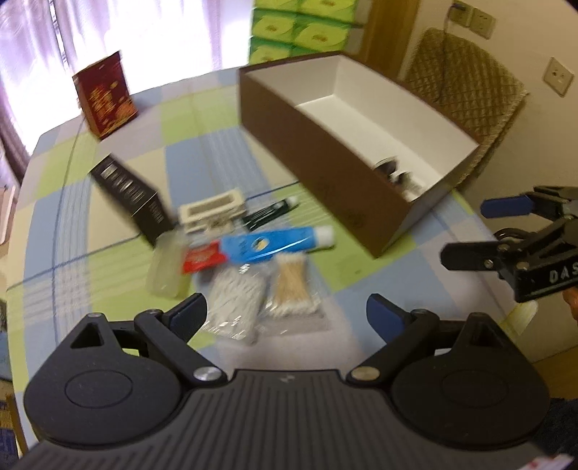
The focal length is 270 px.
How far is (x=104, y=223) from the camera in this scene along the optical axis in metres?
0.33

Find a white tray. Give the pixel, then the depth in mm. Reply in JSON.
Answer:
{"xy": [213, 210], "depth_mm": 340}

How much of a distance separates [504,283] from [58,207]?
0.75 metres

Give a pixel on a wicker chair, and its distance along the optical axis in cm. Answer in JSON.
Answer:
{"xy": [466, 98], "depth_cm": 62.9}

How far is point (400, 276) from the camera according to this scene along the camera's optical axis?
324 millimetres

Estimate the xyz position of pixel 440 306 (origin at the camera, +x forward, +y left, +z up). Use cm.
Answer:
(30.2, -19.9, -9.8)

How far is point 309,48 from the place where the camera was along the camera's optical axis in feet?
1.65

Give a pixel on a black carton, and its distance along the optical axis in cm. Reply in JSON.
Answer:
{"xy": [130, 195], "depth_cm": 26.8}

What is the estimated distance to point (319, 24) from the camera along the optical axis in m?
0.45

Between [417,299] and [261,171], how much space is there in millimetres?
289

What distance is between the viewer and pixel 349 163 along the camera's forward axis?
0.929ft

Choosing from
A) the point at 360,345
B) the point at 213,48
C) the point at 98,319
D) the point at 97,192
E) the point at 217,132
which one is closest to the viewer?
the point at 98,319

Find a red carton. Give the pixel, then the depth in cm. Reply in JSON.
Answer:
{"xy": [104, 94], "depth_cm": 36.4}

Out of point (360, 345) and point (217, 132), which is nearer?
point (360, 345)

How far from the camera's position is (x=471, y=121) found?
64.6 centimetres

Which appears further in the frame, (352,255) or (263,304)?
(352,255)

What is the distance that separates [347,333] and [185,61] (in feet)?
4.88

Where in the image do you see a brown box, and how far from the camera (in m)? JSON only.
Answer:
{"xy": [325, 159], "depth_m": 0.316}

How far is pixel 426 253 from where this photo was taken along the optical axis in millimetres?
345

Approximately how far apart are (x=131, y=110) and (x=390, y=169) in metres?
0.51

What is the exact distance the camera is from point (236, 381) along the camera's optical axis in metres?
0.06

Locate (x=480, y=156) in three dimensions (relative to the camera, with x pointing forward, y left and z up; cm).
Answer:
(65.4, -59.3, 23.2)
